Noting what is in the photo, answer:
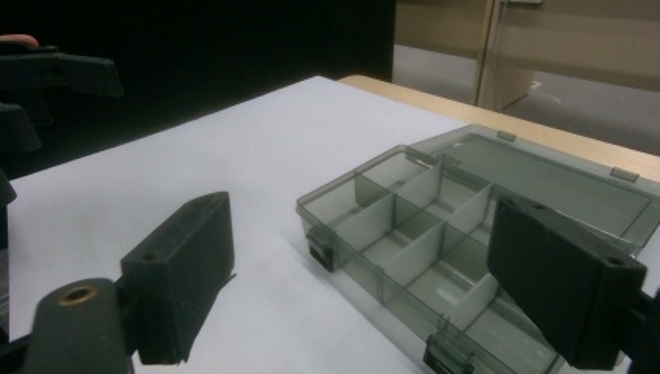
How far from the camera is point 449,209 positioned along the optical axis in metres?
0.309

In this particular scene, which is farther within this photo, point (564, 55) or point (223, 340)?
point (564, 55)

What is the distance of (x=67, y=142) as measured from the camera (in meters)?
0.686

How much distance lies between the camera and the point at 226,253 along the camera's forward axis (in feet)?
0.259

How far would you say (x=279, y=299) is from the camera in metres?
0.249

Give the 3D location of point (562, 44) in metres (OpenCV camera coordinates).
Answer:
(0.911, -0.559, 1.302)

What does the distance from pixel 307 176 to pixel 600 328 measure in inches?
12.86

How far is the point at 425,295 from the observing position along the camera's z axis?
24.0 cm

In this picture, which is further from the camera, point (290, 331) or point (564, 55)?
point (564, 55)

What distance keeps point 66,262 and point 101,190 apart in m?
0.114

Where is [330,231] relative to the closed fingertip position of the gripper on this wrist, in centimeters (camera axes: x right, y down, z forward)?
(-0.7, 2.3, 13.0)

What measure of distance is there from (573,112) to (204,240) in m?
2.137

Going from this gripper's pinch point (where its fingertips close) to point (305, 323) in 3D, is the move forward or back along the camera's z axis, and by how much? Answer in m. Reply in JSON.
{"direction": "forward", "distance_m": 0.120}

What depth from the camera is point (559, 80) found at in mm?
2056

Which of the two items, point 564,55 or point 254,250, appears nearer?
point 254,250

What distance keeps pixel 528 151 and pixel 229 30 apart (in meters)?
0.726

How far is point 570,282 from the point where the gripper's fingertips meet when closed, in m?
0.062

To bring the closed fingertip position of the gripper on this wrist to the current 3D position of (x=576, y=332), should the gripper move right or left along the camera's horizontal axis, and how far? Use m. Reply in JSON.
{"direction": "right", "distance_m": 0.038}

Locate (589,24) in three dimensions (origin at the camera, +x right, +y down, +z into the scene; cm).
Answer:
(93.6, -58.9, 120.4)

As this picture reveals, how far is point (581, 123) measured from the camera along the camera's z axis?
5.377ft

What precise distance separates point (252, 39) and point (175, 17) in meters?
0.196

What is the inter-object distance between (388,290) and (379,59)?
3.798ft

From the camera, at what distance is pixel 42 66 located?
230 millimetres

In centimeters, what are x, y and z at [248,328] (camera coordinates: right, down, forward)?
(-5.5, 9.6, 23.2)

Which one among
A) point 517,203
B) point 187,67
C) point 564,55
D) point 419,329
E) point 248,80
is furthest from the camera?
point 564,55

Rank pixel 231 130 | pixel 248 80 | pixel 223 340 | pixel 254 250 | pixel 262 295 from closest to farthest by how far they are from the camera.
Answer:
pixel 223 340 < pixel 262 295 < pixel 254 250 < pixel 231 130 < pixel 248 80

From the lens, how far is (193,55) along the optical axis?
78.0 centimetres
